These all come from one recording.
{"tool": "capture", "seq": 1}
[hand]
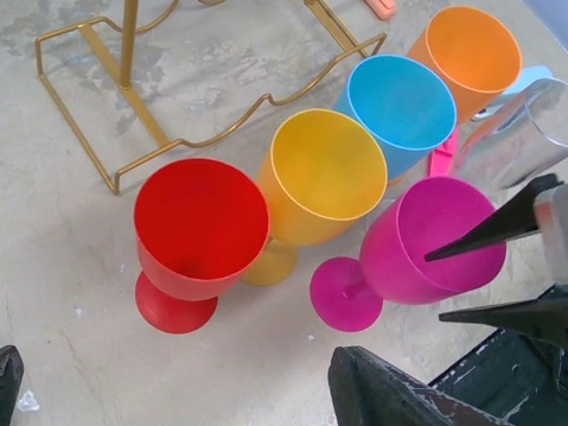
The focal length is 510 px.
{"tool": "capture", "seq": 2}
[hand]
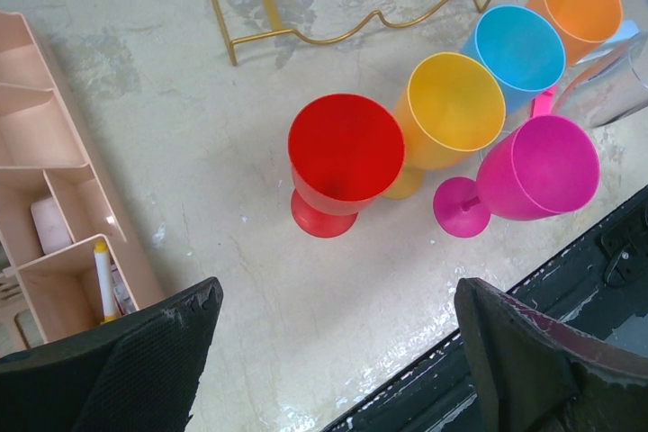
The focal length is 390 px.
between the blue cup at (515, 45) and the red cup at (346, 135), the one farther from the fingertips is the blue cup.
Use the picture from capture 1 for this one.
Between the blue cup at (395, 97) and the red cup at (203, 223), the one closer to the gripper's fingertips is the red cup.
